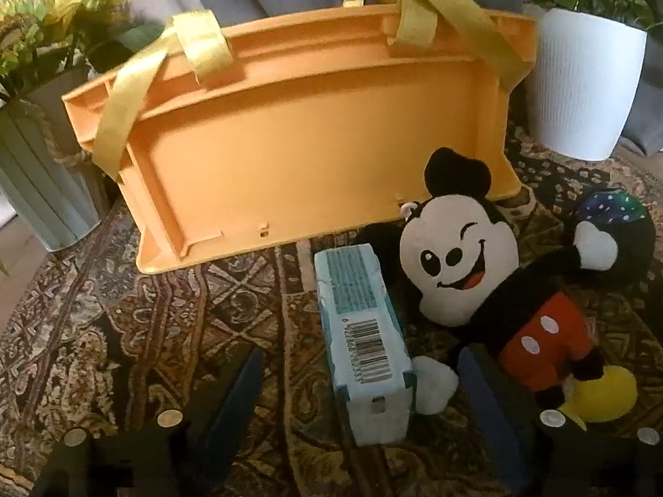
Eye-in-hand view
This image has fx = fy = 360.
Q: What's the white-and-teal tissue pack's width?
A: Roughly 1.0 inches.
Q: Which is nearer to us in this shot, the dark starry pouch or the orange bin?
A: The dark starry pouch.
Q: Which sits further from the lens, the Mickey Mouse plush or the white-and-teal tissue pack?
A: The Mickey Mouse plush.
